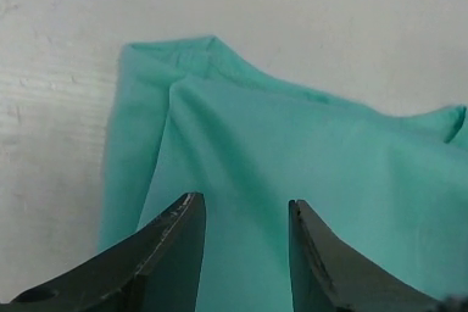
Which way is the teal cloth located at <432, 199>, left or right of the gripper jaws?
I'd say right.
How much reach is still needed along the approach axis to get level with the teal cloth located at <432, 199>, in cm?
7.0 centimeters or so.
